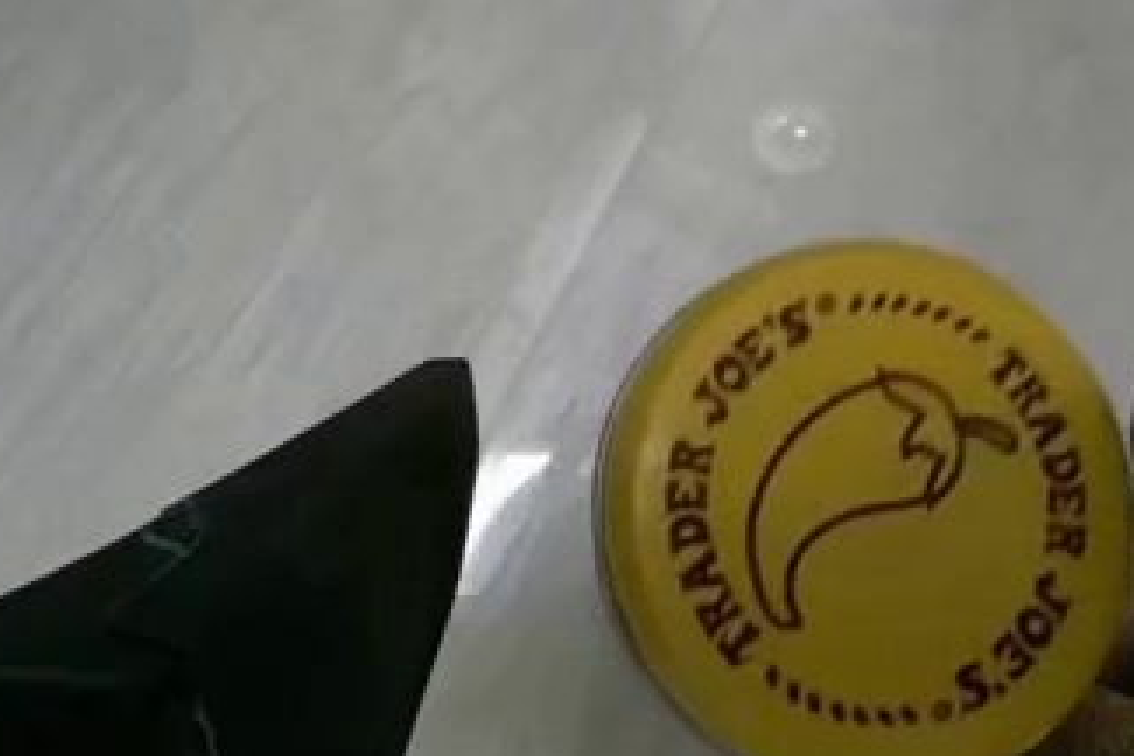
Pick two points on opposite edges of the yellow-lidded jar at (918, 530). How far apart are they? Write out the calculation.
Actual size ≈ 4.8 cm
Opposite edges: (603, 445), (1130, 588)
Size in the image = √((1130 − 603)² + (588 − 445)²) = 546 px
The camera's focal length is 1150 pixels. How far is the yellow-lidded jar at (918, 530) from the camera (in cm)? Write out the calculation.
Distance = focal length × actual size ÷ size in the image = 1150 × 4.8 ÷ 546 = 10.1 cm
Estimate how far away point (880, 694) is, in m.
0.096
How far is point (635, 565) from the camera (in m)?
0.098
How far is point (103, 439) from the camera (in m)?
0.205
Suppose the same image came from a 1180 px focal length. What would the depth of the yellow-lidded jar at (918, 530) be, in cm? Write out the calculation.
Distance = focal length × actual size ÷ size in the image = 1180 × 4.8 ÷ 546 = 10.4 cm
